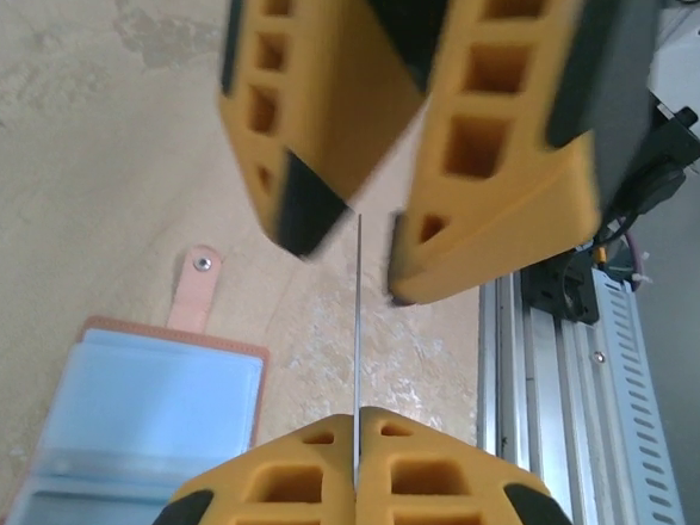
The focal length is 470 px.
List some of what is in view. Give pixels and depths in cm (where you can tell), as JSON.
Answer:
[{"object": "open card holder", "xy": [140, 407], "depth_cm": 23.7}, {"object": "credit card", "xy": [358, 335]}]

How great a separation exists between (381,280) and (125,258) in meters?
0.175

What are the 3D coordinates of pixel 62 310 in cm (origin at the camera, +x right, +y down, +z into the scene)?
(-16.3, 2.7, 26.1)

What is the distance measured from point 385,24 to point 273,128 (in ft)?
0.116

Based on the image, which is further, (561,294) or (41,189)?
(561,294)

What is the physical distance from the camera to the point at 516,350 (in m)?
0.353

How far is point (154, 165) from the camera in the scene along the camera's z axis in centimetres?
34.0

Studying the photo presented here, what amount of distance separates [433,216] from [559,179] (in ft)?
0.067

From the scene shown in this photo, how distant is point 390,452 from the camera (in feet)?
0.236

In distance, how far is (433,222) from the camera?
7.9cm

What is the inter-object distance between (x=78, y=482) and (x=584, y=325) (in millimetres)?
372

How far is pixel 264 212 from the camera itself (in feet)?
0.322

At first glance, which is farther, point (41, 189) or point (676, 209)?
point (676, 209)

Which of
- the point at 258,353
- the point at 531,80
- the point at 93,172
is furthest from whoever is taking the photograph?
the point at 93,172

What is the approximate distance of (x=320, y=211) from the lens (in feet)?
0.343

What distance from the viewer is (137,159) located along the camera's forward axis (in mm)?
339

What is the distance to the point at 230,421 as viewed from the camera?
9.80 inches

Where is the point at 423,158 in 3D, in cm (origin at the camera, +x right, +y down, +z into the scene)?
(1.2, -1.7, 7.7)
